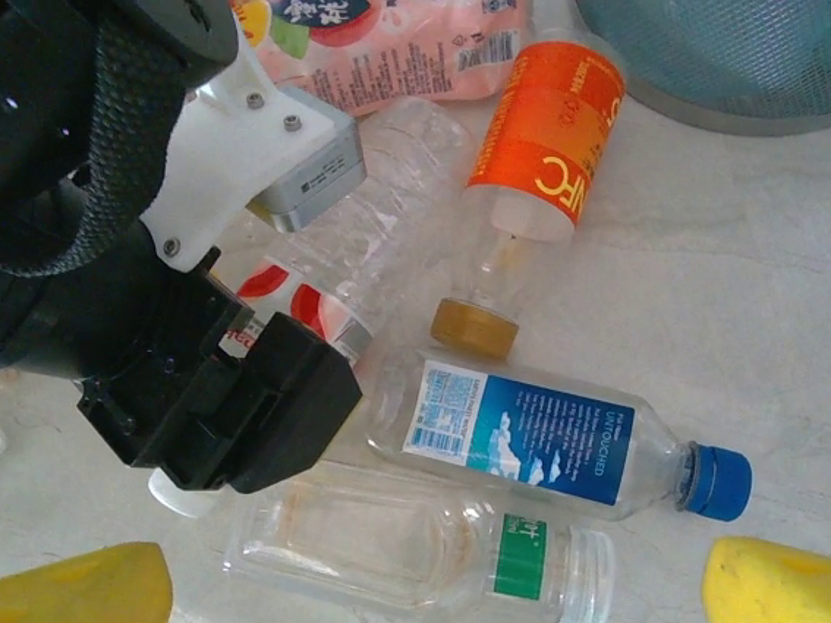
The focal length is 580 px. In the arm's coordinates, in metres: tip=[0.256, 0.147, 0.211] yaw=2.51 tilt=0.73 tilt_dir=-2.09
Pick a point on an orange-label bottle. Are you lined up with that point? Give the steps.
Orange-label bottle: pixel (557, 110)
Spot straight below the gripper: (470, 532)
Offset right in the image ≈ 0.047 m
Offset up in the image ≈ 0.185 m
Image right, in the arm's axes = (cos(yaw), sin(yaw)) = (cos(2.51), sin(2.51)) = (-0.807, 0.590)
Image up, in the arm's axes = (-sin(yaw), cos(yaw)) = (-0.590, -0.807)
Move = offset right * image right + offset up * image up = 0.047 * (-0.807, 0.590) + 0.185 * (-0.590, -0.807) = (-0.147, -0.122) m
Target = tip + move = (0.256, 0.147) + (-0.147, -0.122) = (0.109, 0.025) m
Length of the move = sqrt((-0.147)^2 + (-0.122)^2) = 0.191 m
Lined up (within 0.02 m)? 0.191 >= 0.02, so no
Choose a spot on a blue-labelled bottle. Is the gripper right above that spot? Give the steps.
Blue-labelled bottle: pixel (453, 417)
Spot straight below the gripper: (470, 532)
Offset right in the image ≈ -0.005 m
Offset up in the image ≈ 0.047 m
Image right, in the arm's axes = (cos(yaw), sin(yaw)) = (cos(2.51), sin(2.51)) = (-0.807, 0.590)
Image up, in the arm's axes = (-sin(yaw), cos(yaw)) = (-0.590, -0.807)
Move = offset right * image right + offset up * image up = -0.005 * (-0.807, 0.590) + 0.047 * (-0.590, -0.807) = (-0.024, -0.041) m
Target = tip + move = (0.256, 0.147) + (-0.024, -0.041) = (0.232, 0.106) m
Length of the move = sqrt((-0.024)^2 + (-0.041)^2) = 0.048 m
Lined up (within 0.02 m)? 0.048 >= 0.02, so no
